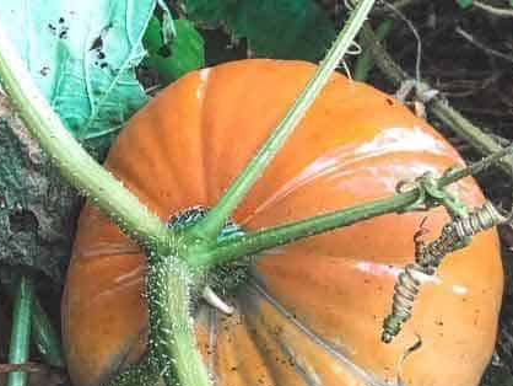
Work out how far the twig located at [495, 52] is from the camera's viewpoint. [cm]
125.5
